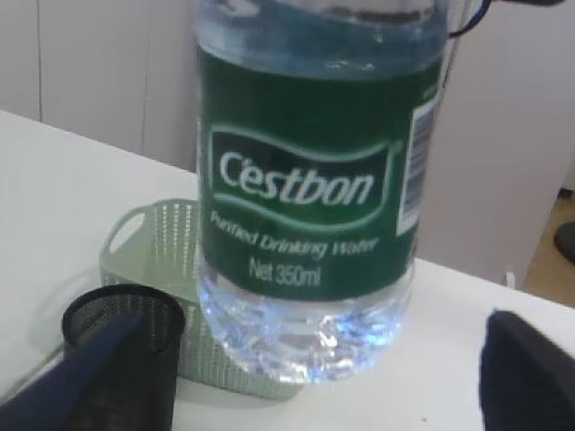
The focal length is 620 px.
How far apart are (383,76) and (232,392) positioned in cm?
42.6

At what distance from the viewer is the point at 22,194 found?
760 mm

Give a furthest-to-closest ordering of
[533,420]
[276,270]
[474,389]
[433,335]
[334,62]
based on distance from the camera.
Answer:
[433,335], [474,389], [276,270], [334,62], [533,420]

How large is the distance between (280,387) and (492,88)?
1.337 metres

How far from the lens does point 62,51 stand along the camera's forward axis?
4.350 feet

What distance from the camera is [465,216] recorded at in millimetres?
1875

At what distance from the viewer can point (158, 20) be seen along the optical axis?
1.611 metres

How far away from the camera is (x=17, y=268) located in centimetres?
63.6

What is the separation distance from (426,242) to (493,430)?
1883mm

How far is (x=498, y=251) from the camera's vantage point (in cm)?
191.1

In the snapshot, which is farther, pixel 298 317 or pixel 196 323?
pixel 196 323

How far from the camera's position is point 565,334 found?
2.233ft

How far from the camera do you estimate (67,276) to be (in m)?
0.637

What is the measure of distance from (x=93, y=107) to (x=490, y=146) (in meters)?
1.064

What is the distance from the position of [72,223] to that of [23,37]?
2.161 ft

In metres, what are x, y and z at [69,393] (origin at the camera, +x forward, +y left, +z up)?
(0.089, 0.030, -0.025)

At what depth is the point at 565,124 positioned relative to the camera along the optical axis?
64.98 inches

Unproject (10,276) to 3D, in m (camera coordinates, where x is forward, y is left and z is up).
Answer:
(0.623, 0.270, -0.059)

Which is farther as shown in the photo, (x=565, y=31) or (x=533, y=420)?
(x=565, y=31)

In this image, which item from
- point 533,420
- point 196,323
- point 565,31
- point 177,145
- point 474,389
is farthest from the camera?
point 177,145

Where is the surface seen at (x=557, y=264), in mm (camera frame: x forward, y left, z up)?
(2324, -1011, -182)

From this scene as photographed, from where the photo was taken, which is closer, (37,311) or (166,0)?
(37,311)

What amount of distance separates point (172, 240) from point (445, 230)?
140.7cm
